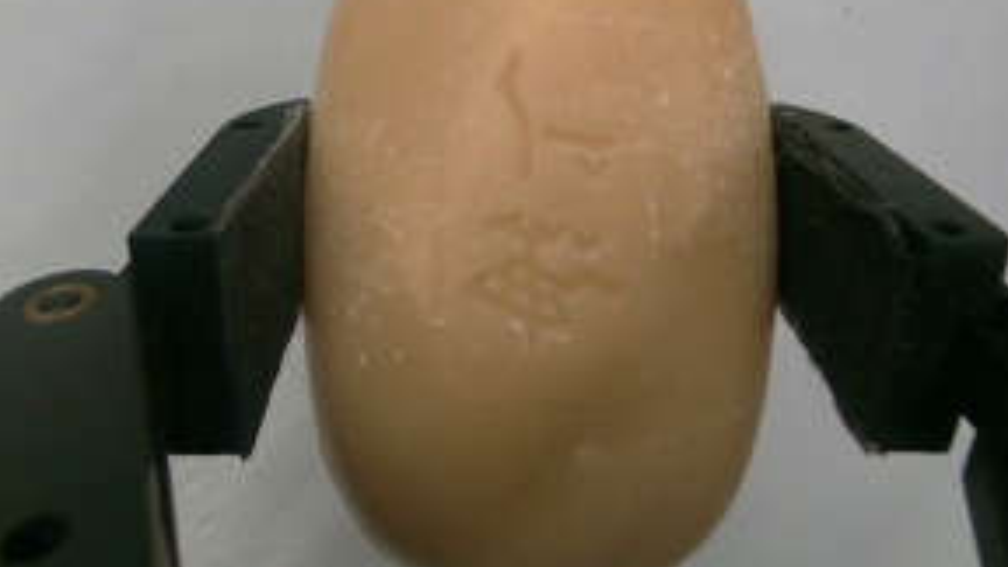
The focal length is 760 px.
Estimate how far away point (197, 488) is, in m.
0.163
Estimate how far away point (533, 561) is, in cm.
8.5
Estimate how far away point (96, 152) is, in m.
0.180
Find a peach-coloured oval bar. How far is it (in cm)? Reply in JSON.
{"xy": [540, 166], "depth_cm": 8.5}
